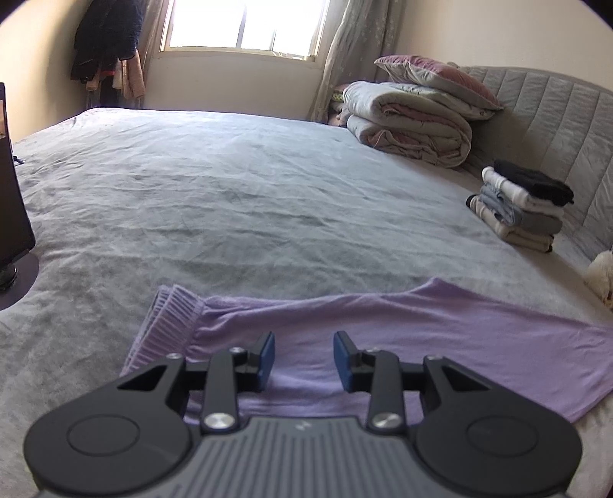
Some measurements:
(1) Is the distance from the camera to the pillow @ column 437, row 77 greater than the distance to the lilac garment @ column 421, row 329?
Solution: Yes.
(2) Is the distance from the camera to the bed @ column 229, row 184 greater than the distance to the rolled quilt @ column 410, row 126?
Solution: No.
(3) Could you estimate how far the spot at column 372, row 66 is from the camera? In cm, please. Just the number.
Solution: 201.9
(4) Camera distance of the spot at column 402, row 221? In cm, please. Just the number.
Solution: 42.4
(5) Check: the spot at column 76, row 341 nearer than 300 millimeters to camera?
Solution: Yes.
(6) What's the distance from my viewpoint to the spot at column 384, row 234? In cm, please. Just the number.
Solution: 36.8
